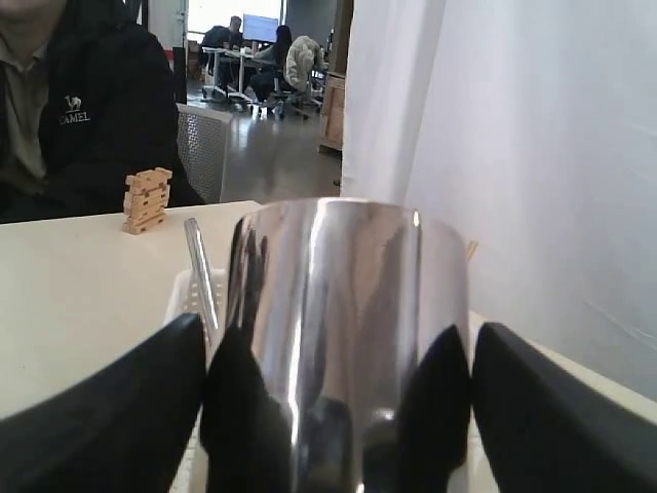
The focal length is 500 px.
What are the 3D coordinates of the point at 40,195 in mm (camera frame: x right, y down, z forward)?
(-436, -45, 775)

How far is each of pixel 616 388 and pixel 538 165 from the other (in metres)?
0.442

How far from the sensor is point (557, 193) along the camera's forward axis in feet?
2.713

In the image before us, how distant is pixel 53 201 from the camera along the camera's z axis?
76.7 cm

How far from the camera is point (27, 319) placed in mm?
450

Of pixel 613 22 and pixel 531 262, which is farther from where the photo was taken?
pixel 531 262

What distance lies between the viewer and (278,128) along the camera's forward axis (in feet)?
17.021

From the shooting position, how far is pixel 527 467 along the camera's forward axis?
92mm

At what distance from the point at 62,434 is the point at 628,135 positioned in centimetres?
84.3

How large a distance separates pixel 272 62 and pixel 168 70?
4.241m

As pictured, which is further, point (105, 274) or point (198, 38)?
point (198, 38)

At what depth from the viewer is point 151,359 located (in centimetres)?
9.2

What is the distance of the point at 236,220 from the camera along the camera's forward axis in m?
0.785

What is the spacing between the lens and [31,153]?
93.8 centimetres

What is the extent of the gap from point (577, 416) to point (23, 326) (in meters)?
0.476

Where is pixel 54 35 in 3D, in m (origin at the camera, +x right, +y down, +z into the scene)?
(-0.463, -0.323, 0.868)

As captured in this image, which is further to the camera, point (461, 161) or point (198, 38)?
point (198, 38)

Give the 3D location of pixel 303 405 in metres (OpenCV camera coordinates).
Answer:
(-0.005, 0.034, 0.097)

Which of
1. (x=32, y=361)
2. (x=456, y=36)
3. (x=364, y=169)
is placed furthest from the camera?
(x=364, y=169)

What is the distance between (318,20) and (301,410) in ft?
16.903

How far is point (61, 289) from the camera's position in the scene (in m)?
0.509

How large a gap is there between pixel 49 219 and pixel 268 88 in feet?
15.025

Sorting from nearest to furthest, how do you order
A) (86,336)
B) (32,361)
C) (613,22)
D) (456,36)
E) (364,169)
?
1. (32,361)
2. (86,336)
3. (613,22)
4. (456,36)
5. (364,169)
